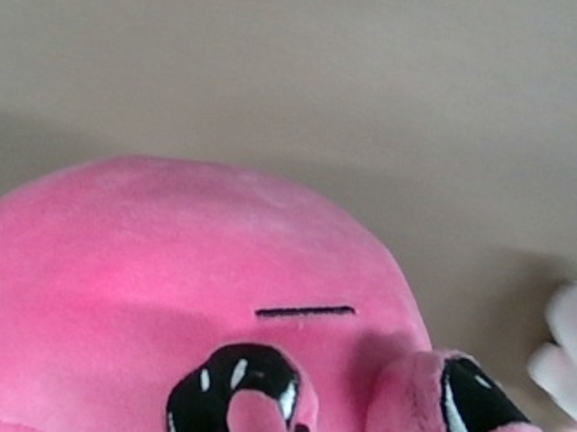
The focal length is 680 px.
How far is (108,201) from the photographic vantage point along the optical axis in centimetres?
19.9

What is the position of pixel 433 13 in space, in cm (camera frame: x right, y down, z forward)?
(10.1, -14.1, 47.0)

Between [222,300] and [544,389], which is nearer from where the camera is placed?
[222,300]

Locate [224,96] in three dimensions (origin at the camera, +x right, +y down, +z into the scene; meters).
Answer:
(-0.043, -0.079, 0.453)

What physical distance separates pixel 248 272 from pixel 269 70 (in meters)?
0.285

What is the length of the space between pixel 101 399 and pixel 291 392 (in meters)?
0.055

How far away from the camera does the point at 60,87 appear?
428mm

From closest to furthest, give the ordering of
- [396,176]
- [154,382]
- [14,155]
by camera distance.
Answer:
[154,382] < [14,155] < [396,176]

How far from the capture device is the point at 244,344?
160mm

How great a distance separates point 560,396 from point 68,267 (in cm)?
47.9

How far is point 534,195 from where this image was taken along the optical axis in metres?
0.528

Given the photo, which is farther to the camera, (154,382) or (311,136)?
(311,136)

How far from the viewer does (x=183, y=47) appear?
0.439 meters

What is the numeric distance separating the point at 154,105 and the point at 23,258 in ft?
0.880

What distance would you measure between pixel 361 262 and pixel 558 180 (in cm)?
37.6

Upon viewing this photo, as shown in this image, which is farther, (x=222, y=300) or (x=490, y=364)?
(x=490, y=364)

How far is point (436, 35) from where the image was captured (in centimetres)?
47.5

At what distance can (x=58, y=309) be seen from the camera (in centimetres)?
18.3

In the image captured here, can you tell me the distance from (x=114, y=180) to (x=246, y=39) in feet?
0.867

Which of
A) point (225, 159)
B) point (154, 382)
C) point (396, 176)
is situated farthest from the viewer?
point (396, 176)

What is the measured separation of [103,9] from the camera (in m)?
0.422

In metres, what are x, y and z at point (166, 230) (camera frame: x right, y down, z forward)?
(-0.035, 0.004, 0.195)

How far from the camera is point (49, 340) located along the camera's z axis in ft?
0.592
